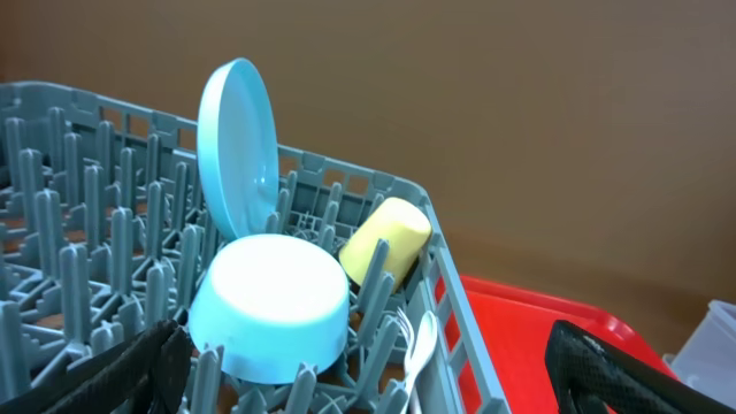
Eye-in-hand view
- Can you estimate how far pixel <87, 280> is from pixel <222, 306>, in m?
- Roughly 0.093 metres
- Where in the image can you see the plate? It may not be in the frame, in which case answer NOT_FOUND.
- <236, 138>
